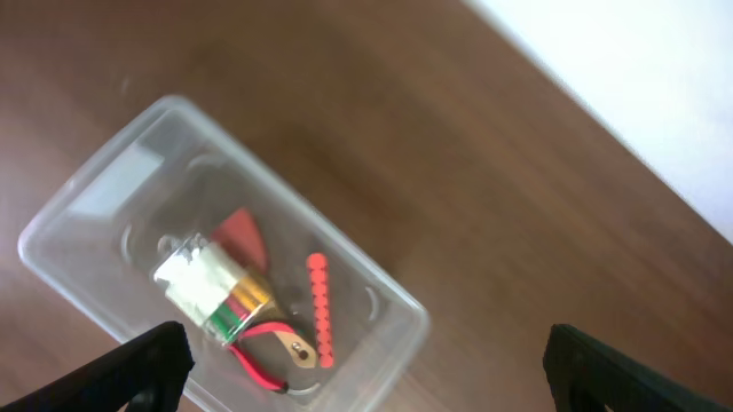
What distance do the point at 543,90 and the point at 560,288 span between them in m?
0.261

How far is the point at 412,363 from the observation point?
0.434 metres

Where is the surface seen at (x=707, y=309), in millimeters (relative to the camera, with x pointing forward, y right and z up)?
(495, 462, -141)

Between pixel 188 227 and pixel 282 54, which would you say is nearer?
pixel 188 227

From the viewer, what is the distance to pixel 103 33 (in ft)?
1.385

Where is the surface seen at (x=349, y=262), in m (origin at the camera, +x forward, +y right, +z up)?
(0.435, -0.015, -0.068)

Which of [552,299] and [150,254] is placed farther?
[552,299]

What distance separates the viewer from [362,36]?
466 mm

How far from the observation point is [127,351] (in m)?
0.074

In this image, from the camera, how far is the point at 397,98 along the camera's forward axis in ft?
1.525

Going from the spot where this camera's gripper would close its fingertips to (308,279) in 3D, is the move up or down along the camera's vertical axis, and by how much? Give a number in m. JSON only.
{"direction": "down", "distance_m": 0.051}

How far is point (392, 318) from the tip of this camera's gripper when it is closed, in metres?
0.356

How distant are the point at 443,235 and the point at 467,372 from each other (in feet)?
0.545

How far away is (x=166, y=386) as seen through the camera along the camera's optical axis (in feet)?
0.279

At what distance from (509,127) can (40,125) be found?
549 mm

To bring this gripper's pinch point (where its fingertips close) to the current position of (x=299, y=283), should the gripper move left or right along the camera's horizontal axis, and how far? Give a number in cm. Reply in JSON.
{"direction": "left", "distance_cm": 7.3}

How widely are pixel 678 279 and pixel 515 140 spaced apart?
291 millimetres

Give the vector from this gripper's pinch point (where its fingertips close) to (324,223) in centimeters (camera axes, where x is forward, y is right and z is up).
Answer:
(34.1, -4.5, 1.3)

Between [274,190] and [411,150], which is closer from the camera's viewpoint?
[274,190]

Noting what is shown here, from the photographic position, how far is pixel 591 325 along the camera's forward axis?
0.470 metres

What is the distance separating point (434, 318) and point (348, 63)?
329 mm

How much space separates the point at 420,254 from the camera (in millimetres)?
449

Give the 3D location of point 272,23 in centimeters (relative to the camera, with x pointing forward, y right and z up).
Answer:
(45.2, -11.1, 22.2)

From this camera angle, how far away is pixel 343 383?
0.420m

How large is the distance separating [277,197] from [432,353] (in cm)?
25.8
